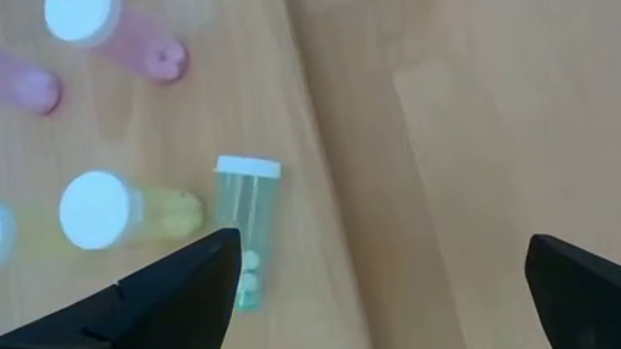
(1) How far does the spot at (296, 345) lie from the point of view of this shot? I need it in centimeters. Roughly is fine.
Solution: ~20 cm
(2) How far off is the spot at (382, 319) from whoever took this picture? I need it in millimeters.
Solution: ~240 mm
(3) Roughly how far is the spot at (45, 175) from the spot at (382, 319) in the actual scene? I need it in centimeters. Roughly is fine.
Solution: ~18 cm
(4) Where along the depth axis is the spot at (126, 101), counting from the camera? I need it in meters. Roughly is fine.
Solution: ~0.23 m
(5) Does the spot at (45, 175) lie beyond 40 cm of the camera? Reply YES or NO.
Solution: NO
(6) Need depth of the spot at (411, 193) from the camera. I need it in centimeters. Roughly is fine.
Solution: ~24 cm
